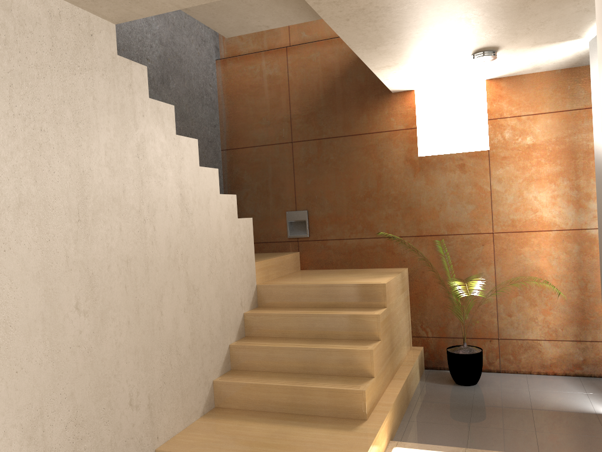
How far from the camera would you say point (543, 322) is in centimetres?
437

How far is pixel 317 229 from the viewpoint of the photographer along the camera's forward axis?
5.06 metres

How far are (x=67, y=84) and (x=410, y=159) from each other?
309 cm

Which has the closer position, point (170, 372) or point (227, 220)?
point (170, 372)

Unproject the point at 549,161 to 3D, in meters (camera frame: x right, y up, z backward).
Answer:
(2.06, 0.53, -4.31)

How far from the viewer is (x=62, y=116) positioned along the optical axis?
239 cm

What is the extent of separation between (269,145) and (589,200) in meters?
2.89

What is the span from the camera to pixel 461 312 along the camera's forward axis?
4.19 metres

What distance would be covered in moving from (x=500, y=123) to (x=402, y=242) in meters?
1.32

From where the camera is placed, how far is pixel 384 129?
479 cm

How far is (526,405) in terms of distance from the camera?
148 inches

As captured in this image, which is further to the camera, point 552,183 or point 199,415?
point 552,183

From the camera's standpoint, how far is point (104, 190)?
2.63 m

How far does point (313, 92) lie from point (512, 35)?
2093 millimetres

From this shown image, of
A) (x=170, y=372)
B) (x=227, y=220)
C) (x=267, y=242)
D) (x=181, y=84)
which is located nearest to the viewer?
(x=170, y=372)

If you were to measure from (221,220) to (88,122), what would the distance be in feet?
4.41

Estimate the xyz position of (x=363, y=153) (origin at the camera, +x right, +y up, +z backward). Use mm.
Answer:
(579, 672, -4865)

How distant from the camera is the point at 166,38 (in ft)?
15.0

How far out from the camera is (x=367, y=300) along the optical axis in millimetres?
3877

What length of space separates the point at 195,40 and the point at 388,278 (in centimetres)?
294

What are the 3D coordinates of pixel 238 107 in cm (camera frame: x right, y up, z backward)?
(-63, 120, -530)

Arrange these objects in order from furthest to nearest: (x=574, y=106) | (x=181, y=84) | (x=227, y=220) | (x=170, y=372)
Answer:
1. (x=181, y=84)
2. (x=574, y=106)
3. (x=227, y=220)
4. (x=170, y=372)
